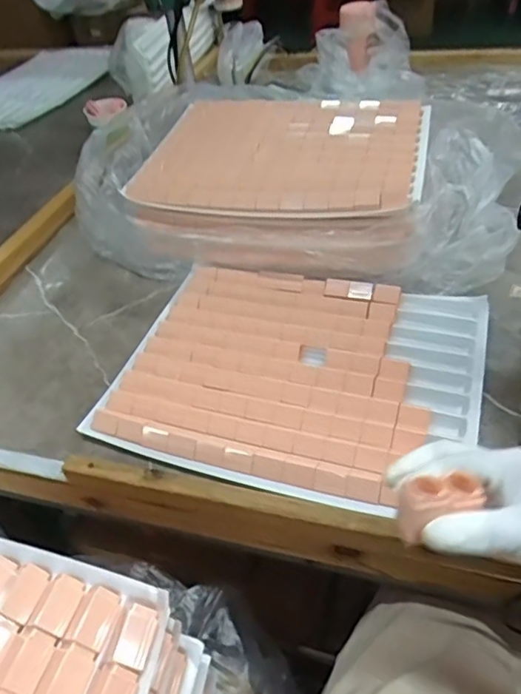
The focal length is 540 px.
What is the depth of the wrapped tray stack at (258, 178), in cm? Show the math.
Edge pixels: (122, 188), (422, 192)
Physical size ≈ 43.0 cm
Size in the image = √((422 − 122)² + (192 − 188)²) = 300 px
Depth = focal length × physical size ÷ size in the image = 540 × 43.0 ÷ 300 = 77.4 cm
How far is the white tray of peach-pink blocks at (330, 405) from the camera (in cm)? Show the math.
Edge pixels: (116, 377), (479, 423)
Physical size ≈ 40.8 cm
Size in the image = √((479 − 116)² + (423 − 377)²) = 366 px
Depth = focal length × physical size ÷ size in the image = 540 × 40.8 ÷ 366 = 60.2 cm
